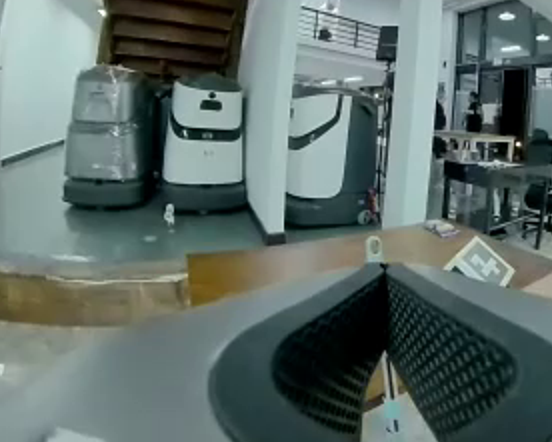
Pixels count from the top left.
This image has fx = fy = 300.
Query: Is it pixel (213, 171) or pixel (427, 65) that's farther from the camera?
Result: Pixel (213, 171) is further.
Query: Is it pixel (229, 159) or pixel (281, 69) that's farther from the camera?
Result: Pixel (229, 159) is further.
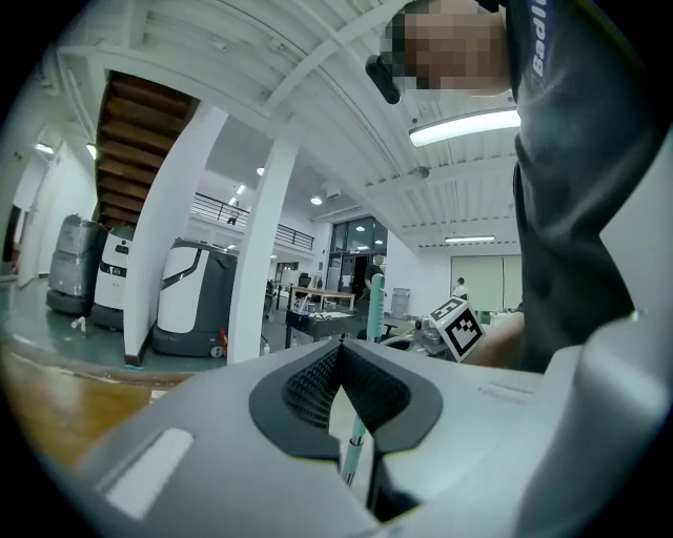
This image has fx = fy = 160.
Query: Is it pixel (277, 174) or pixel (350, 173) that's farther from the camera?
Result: Pixel (350, 173) is further.
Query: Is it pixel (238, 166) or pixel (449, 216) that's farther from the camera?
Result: Pixel (238, 166) is further.
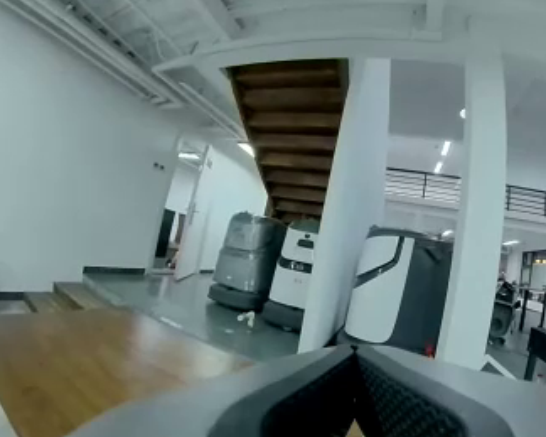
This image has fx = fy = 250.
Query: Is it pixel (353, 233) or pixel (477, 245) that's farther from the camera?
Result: Pixel (353, 233) is further.
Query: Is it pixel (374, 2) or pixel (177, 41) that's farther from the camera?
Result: Pixel (177, 41) is further.
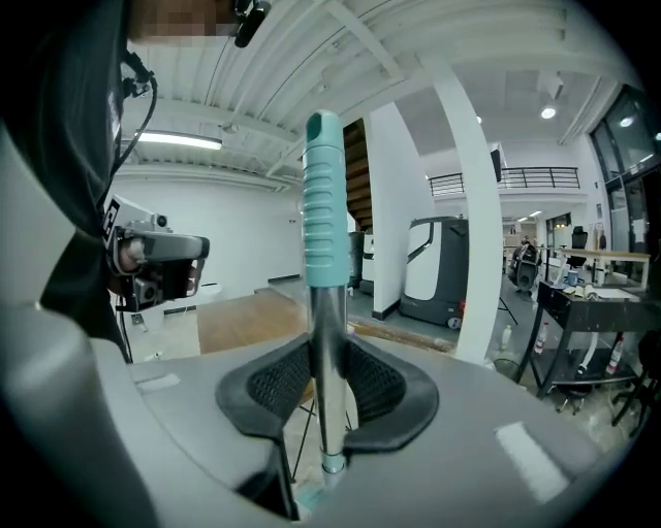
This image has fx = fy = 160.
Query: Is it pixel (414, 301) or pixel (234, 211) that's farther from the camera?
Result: Pixel (234, 211) is further.
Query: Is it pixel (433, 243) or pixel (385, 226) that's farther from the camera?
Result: Pixel (385, 226) is further.
